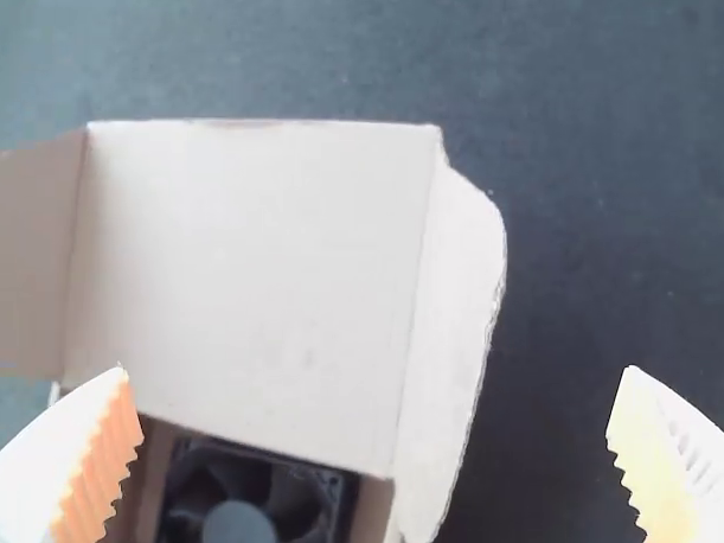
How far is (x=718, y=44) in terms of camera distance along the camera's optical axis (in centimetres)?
33.8

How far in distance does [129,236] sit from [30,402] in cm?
21.5

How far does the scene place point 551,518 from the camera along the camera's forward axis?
286 mm

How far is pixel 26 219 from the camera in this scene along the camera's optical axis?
9.65 inches

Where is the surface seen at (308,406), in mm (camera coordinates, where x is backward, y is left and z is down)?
(-235, 20, 49)

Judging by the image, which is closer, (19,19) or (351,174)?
(351,174)

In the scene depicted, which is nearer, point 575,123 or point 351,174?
point 351,174

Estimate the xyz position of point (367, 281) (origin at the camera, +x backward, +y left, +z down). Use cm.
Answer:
(-23.2, -0.2, 0.4)

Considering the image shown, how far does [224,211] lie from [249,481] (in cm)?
13.7

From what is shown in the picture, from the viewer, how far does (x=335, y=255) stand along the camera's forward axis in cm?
23.6

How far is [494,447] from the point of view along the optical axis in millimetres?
306

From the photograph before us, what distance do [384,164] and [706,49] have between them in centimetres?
26.2

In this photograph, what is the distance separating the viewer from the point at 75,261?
27.0 centimetres

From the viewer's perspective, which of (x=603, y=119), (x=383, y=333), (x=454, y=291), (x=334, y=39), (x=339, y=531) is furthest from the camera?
(x=334, y=39)

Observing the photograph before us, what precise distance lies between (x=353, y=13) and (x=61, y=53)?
0.28m

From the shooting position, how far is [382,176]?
231mm

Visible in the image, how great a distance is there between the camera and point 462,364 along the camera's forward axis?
0.514 feet

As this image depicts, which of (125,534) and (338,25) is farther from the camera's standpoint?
(338,25)

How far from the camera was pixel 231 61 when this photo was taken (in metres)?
0.43

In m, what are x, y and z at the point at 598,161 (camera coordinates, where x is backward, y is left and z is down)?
(-0.337, -0.131, -0.061)

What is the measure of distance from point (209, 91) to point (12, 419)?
0.27 meters

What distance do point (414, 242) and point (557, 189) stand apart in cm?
14.6

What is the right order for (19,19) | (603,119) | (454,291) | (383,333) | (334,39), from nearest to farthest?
(454,291)
(383,333)
(603,119)
(334,39)
(19,19)
